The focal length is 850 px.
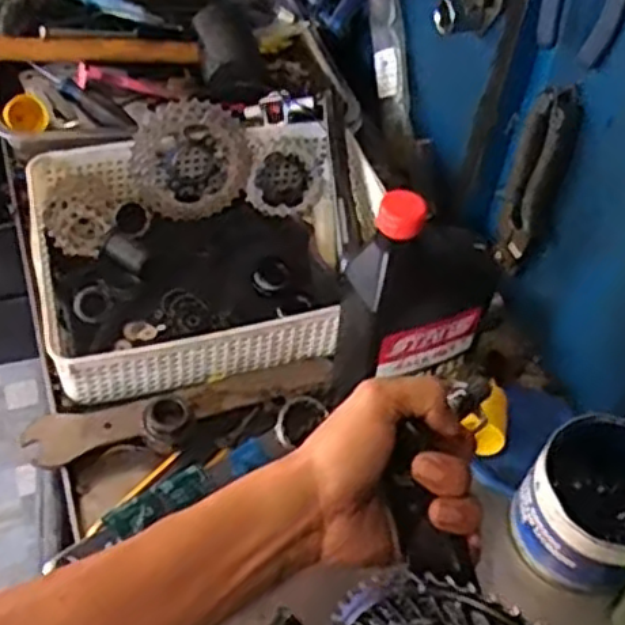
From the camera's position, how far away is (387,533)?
48.8cm

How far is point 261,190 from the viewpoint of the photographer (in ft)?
2.872

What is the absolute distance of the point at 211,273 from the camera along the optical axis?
0.813 m

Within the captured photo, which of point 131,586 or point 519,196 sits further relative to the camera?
point 519,196

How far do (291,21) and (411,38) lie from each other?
0.736 feet

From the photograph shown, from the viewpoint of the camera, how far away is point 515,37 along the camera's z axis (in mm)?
686

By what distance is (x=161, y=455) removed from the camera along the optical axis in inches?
27.38

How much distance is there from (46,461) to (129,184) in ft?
0.971

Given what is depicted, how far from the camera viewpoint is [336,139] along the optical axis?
0.843m

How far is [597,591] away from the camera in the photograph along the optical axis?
2.161 ft

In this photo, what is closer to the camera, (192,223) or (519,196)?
(519,196)

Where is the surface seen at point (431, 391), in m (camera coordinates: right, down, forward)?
(0.064, 0.043, 0.468)

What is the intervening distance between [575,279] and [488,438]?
0.499ft

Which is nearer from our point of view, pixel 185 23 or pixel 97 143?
pixel 97 143

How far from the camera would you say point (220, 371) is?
0.738 m

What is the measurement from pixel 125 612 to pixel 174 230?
504 mm

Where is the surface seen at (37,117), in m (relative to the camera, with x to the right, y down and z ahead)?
(-0.277, -0.196, 0.832)

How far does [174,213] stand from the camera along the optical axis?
2.816ft

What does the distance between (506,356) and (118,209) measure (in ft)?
1.300

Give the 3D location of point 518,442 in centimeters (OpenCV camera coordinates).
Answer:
(16.7, 10.5, 71.2)

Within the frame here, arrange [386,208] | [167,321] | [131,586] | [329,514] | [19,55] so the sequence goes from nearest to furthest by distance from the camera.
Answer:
[131,586] → [329,514] → [386,208] → [167,321] → [19,55]

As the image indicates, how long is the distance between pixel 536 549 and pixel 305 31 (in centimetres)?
65.3

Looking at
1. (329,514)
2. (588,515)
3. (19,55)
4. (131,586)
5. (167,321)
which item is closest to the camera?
(131,586)
